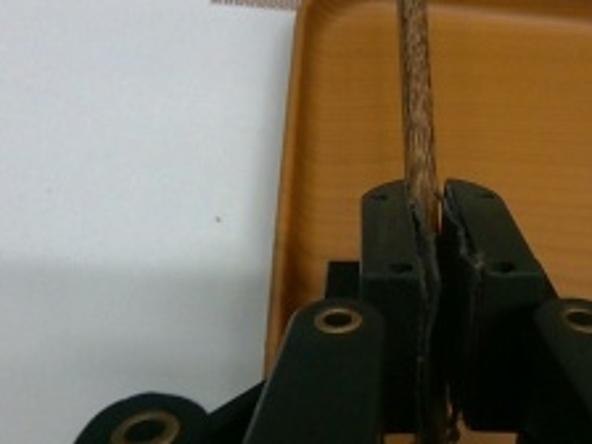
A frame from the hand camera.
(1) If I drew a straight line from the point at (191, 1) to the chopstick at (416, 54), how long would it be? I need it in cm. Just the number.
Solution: 11.9
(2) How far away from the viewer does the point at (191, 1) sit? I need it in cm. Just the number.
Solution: 20.8
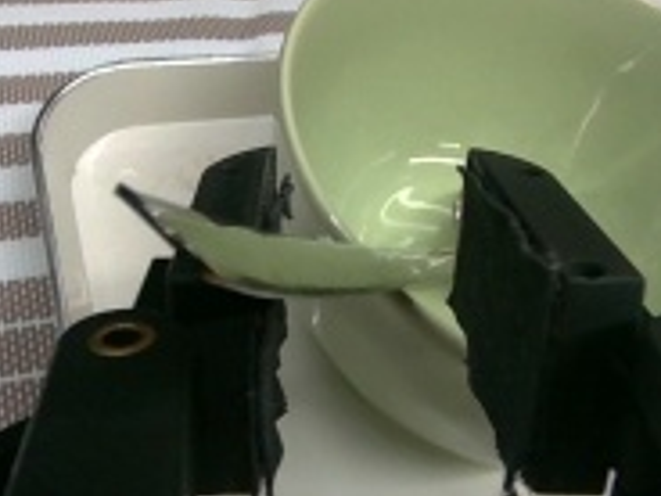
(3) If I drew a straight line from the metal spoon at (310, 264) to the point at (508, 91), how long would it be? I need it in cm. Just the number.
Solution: 13.6
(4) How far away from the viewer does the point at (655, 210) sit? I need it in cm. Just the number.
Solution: 19.7
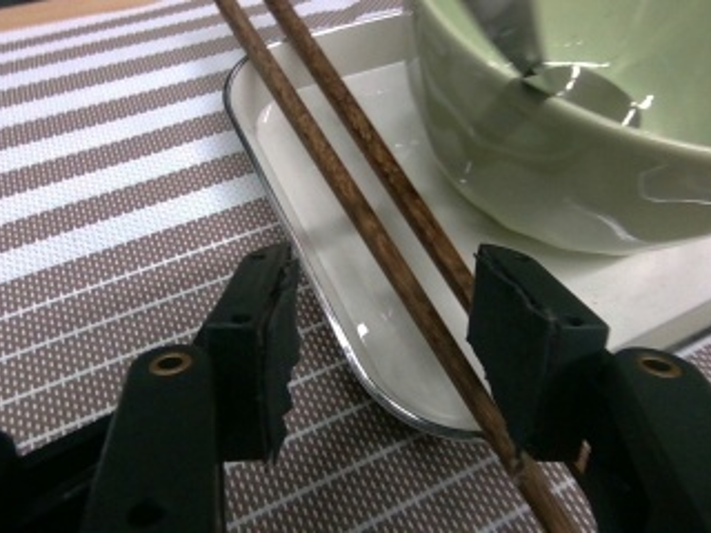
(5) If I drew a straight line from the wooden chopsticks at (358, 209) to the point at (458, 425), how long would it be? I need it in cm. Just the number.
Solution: 6.1
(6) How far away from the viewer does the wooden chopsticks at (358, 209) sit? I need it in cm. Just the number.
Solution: 13.3
